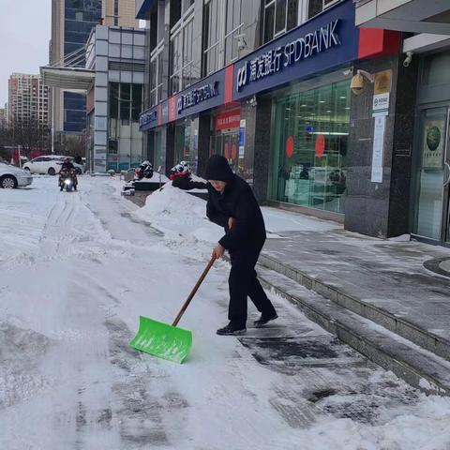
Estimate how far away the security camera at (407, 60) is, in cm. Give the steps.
Endpoints: (410, 51), (405, 67)
Real span: about 28.6 cm
Span in the image = sqrt((410 - 405)^2 + (67 - 51)^2) = 17 px
Focal length: about 570 px
Depth = focal length * real span / span in the image = 570 * 28.6 / 17 = 958.9 cm
